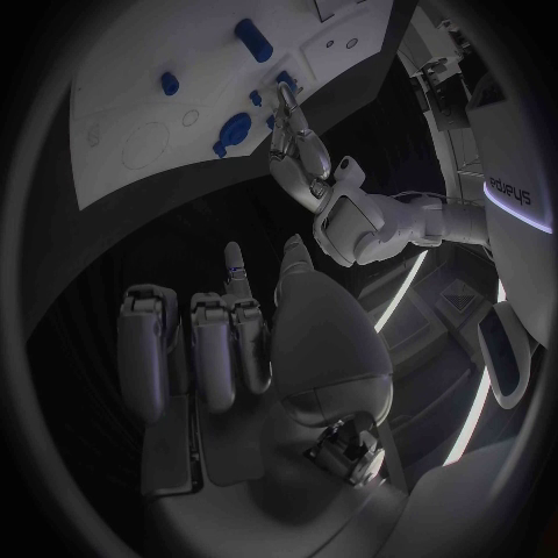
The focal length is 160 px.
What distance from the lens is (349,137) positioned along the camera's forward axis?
1.03 metres

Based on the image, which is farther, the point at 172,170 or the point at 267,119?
the point at 267,119

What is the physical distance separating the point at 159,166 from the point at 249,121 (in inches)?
6.21

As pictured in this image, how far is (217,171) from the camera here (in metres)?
0.34

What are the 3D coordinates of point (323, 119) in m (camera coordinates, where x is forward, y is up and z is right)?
(0.428, 0.452, 0.171)

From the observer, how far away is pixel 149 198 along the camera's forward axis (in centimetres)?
21.3

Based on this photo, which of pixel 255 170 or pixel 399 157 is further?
pixel 399 157

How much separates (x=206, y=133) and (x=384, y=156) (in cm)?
140.5

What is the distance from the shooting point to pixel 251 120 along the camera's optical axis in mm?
236

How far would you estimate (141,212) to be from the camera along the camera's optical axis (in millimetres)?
223

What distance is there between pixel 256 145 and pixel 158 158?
27.1 cm

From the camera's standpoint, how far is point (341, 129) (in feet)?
3.38

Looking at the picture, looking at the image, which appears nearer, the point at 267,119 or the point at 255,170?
the point at 267,119

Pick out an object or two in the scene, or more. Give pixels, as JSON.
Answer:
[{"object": "board", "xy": [152, 81]}]

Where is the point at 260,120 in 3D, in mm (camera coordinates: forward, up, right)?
(251, 253, -29)

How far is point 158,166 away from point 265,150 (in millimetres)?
351

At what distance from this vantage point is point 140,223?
0.819 feet

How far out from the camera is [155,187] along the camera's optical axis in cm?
20.4
